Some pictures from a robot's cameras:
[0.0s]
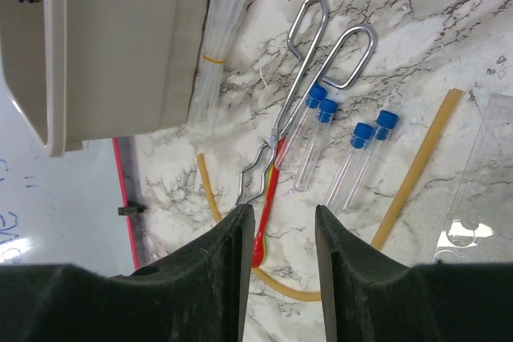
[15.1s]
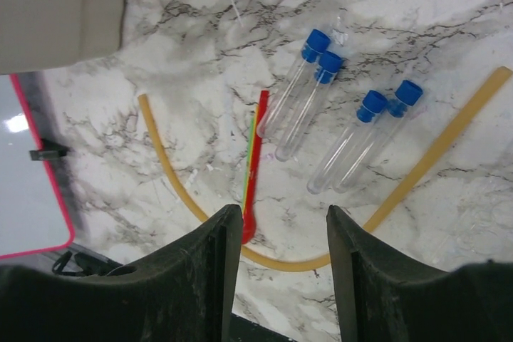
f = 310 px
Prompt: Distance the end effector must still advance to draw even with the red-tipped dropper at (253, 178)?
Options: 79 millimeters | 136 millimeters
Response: 79 millimeters

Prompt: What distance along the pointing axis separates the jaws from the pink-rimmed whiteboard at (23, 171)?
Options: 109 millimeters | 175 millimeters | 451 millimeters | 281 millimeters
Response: 175 millimeters

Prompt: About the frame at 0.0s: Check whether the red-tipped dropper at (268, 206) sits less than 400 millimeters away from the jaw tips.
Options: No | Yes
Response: Yes

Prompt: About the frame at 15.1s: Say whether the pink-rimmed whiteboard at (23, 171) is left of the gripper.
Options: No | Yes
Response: Yes

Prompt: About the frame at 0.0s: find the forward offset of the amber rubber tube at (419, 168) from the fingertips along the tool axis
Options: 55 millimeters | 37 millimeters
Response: 55 millimeters

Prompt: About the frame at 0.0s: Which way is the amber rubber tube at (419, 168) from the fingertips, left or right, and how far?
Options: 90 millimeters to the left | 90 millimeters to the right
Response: 90 millimeters to the right

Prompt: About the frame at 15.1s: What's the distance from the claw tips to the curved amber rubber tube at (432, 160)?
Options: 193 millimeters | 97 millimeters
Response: 97 millimeters

